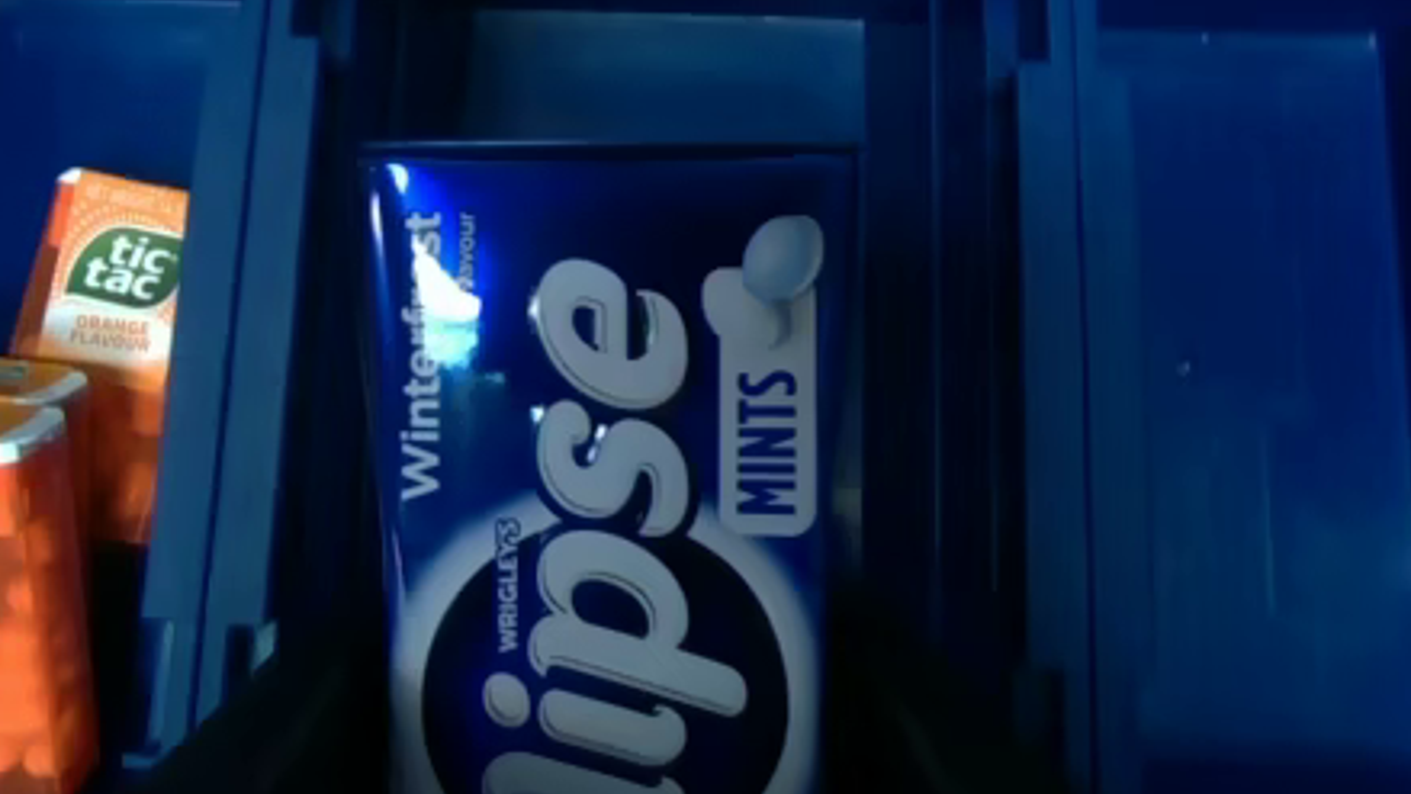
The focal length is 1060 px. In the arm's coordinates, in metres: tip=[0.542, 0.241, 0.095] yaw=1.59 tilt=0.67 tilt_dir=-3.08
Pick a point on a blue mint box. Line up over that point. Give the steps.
Blue mint box: at (612, 474)
Going straight down, the gripper lands at: (637, 577)
Gap right in the image ≈ -0.002 m
Gap up in the image ≈ 0.011 m
Image right, in the arm's axes = (cos(yaw), sin(yaw)) = (cos(1.59), sin(1.59)) = (-0.019, 1.000)
Image up, in the arm's axes = (-sin(yaw), cos(yaw)) = (-1.000, -0.019)
Move = gap right × image right + gap up × image up = -0.002 × (-0.019, 1.000) + 0.011 × (-1.000, -0.019) = (-0.011, -0.002) m
Goal = tip + move = (0.542, 0.241) + (-0.011, -0.002) = (0.531, 0.239) m
Distance to move = √((-0.011)² + (-0.002)²) = 0.011 m
Lined up already (within 0.02 m)? 0.011 < 0.02, so yes
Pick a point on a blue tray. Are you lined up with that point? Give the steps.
Blue tray: at (294, 149)
Going straight down, the gripper lands at: (637, 577)
Gap right in the image ≈ -0.043 m
Gap up in the image ≈ 0.047 m
Image right, in the arm's axes = (cos(yaw), sin(yaw)) = (cos(1.59), sin(1.59)) = (-0.019, 1.000)
Image up, in the arm's axes = (-sin(yaw), cos(yaw)) = (-1.000, -0.019)
Move = gap right × image right + gap up × image up = -0.043 × (-0.019, 1.000) + 0.047 × (-1.000, -0.019) = (-0.046, -0.044) m
Goal = tip + move = (0.542, 0.241) + (-0.046, -0.044) = (0.496, 0.197) m
Distance to move = √((-0.046)² + (-0.044)²) = 0.064 m
Lined up (within 0.02 m)? 0.064 ≥ 0.02, so no
